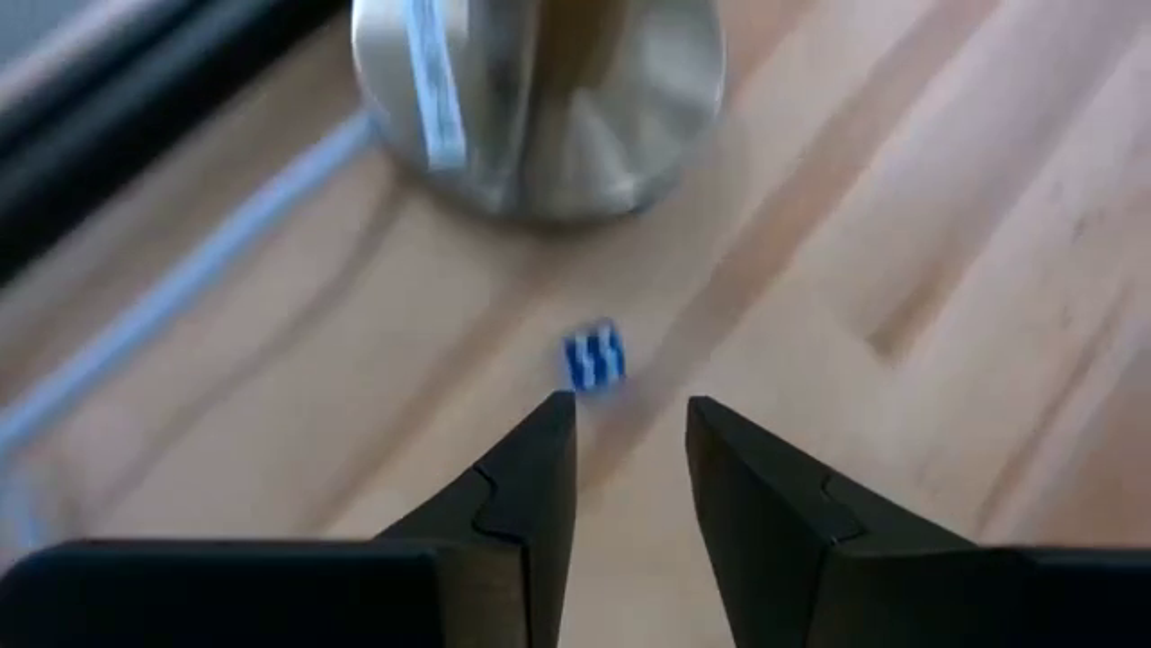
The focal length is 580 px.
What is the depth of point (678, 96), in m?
0.155
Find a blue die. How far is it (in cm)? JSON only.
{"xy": [594, 344], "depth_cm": 15.0}
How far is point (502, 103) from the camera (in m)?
0.144
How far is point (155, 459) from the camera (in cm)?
13.7
